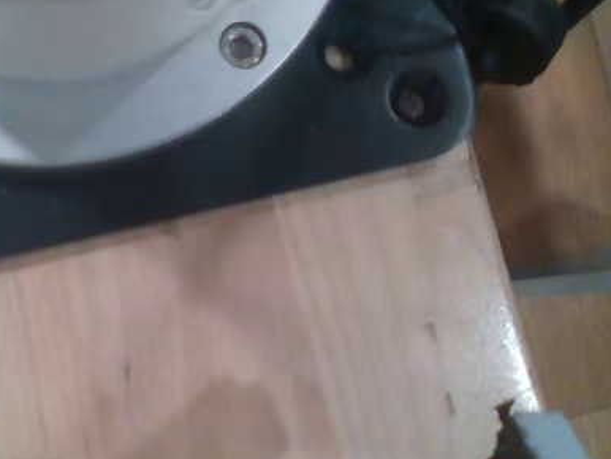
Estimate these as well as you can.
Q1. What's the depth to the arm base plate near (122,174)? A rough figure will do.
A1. 179 mm

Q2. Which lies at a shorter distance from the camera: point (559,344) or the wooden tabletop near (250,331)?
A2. The wooden tabletop near (250,331)

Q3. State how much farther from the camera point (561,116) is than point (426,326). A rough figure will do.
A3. 859 mm

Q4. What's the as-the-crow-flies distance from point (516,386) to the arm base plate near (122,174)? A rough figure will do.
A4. 88 mm

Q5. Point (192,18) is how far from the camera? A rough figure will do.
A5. 167 mm

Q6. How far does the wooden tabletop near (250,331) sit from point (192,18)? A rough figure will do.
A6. 61 mm

